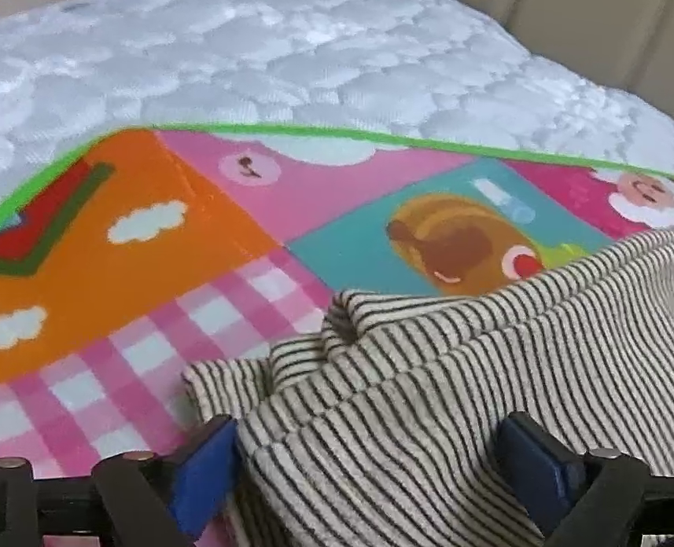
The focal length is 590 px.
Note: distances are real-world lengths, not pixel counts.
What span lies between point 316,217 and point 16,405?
16.0 centimetres

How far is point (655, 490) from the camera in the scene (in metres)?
0.081

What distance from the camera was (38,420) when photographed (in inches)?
6.46

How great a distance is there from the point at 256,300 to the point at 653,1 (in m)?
0.669

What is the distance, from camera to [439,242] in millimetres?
286

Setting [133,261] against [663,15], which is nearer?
[133,261]

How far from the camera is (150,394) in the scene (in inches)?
7.35

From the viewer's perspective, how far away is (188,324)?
0.697 feet

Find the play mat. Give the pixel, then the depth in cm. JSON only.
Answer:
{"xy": [67, 316], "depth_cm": 20.0}

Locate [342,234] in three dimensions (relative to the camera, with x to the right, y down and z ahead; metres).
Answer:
(0.002, -0.018, 0.271)

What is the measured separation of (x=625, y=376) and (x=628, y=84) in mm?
656

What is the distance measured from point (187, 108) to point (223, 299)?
0.176 m

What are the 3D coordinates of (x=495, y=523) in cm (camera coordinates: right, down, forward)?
(3.6, 5.8, 12.4)

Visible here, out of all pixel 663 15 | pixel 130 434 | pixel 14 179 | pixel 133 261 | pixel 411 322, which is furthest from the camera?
pixel 663 15

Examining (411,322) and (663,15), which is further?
(663,15)

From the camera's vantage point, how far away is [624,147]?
502 millimetres

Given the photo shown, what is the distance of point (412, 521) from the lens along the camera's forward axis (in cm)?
12.3

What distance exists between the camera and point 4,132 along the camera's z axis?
0.286 meters
